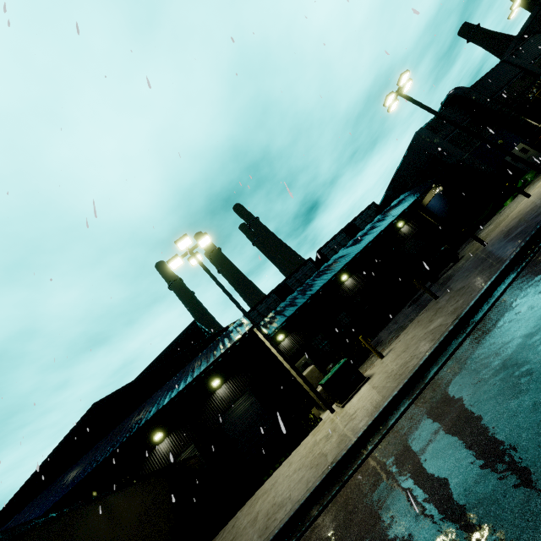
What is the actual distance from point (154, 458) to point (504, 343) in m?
21.1

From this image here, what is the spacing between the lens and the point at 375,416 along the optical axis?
638 centimetres

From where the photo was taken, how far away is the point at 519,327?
5000 mm

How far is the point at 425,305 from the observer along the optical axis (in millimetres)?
14062

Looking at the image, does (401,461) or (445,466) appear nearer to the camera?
(445,466)

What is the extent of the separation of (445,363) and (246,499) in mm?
16652

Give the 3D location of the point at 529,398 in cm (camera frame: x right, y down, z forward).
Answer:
(327, 162, 342)

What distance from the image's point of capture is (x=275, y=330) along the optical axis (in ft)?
68.6

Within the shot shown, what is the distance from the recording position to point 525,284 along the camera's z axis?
6.34 meters

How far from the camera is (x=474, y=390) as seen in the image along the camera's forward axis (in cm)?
455

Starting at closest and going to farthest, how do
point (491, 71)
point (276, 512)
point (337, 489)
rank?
point (337, 489), point (276, 512), point (491, 71)

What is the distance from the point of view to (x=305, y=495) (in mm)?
5922

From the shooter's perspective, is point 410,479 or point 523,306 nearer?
point 410,479

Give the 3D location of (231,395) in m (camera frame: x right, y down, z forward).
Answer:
(-2.82, 8.94, 19.39)

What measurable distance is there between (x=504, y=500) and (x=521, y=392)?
61.9 inches

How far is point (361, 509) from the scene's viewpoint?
443 centimetres

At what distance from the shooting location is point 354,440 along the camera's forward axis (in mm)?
6203

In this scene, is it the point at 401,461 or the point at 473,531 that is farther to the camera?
the point at 401,461

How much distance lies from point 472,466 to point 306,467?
219 inches

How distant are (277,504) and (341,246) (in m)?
29.7

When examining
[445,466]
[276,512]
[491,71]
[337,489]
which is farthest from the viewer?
[491,71]

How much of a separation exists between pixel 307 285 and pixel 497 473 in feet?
78.2

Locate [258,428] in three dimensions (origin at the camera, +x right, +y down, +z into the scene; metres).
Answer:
(-0.85, 10.93, 18.66)
